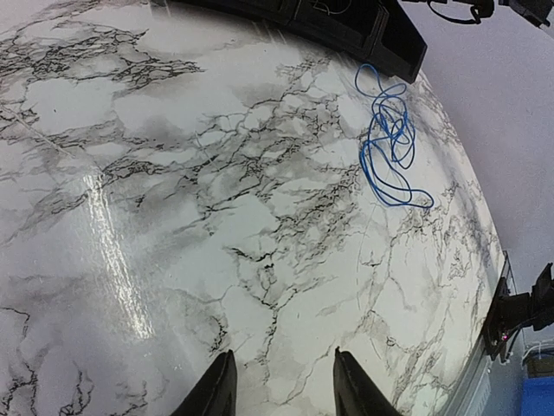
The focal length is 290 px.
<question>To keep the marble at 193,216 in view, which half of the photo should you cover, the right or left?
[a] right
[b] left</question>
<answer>a</answer>
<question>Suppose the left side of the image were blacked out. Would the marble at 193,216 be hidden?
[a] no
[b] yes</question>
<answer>b</answer>
